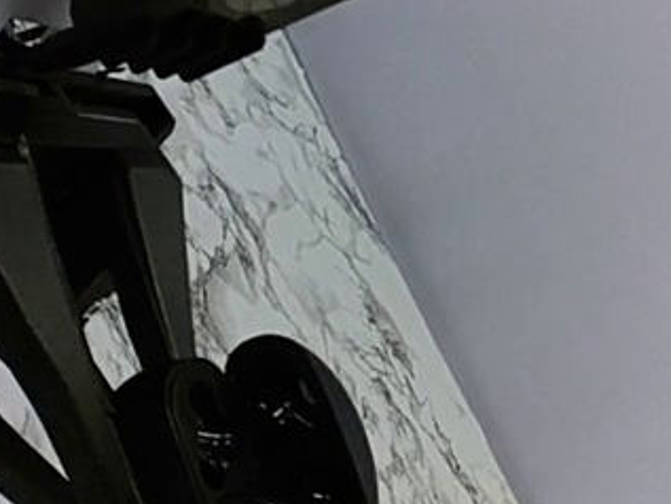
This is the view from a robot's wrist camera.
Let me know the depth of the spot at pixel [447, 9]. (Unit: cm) Approx. 74.0 centimeters
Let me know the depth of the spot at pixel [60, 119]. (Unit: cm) Approx. 14.3 centimeters
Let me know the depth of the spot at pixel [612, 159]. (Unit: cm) Approx. 63.3 centimeters
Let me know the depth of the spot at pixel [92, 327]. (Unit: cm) Approx. 44.7 centimeters
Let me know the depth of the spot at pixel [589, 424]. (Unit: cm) Approx. 64.9 centimeters
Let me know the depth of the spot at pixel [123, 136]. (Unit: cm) Approx. 15.9 centimeters
